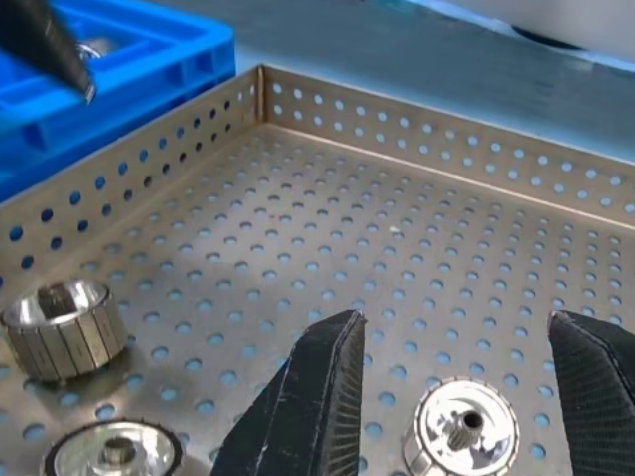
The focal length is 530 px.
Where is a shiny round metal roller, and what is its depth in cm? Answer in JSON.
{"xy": [65, 330], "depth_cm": 17.8}
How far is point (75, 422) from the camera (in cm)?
17.9
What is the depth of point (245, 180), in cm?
29.8
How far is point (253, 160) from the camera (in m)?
0.317
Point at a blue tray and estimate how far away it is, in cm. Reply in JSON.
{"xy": [172, 53], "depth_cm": 28.0}
